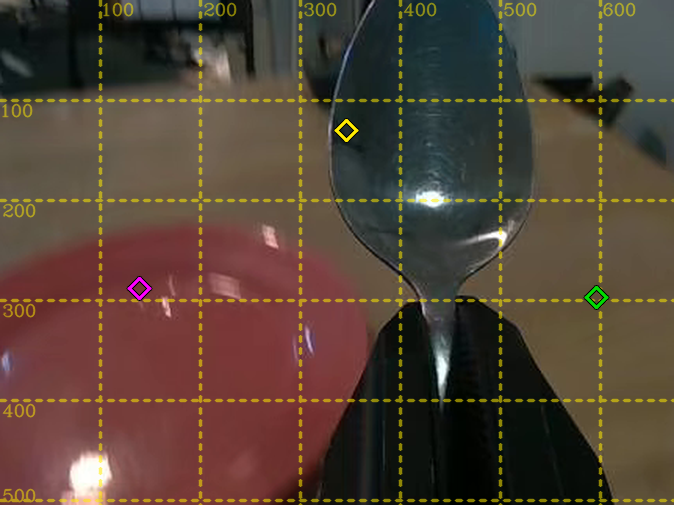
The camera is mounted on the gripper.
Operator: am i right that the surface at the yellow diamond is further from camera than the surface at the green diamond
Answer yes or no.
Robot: no
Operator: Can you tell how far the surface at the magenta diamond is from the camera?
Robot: 348 mm
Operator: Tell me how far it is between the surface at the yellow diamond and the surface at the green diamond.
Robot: 257 mm
